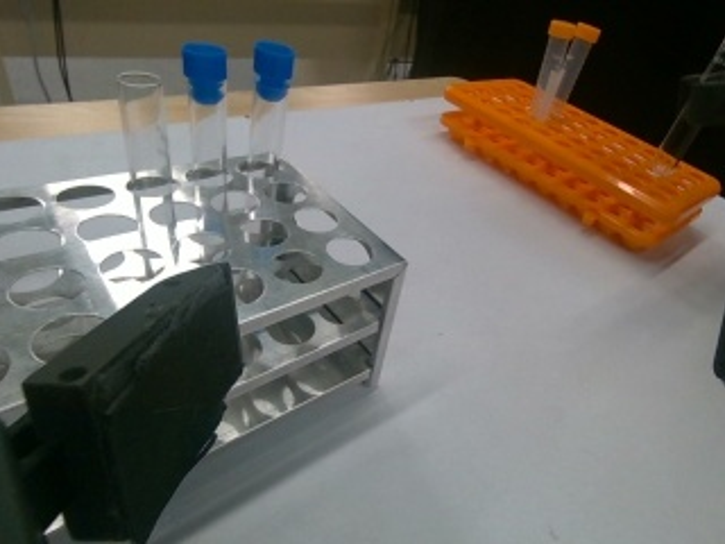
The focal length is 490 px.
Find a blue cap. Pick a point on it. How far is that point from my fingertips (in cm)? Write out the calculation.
Where the fingertips would meet: at (469, 280), depth: about 11.2 cm
Blue cap: at (275, 57), depth: about 19.3 cm
Forward = object depth - fingertip depth = 19.3 - 11.2 = 8.1 cm
Right of the fingertips: about -6.9 cm
Down from the fingertips: about -8.6 cm
Total distance = sqrt(forward^2 + right^2 + down^2) = sqrt(8.1^2 + (-6.9)^2 + (-8.6)^2) = 13.7 cm
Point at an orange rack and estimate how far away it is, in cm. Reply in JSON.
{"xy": [587, 164], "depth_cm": 39.7}
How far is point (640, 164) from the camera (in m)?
0.421
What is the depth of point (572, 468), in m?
0.226
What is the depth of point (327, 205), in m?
0.215
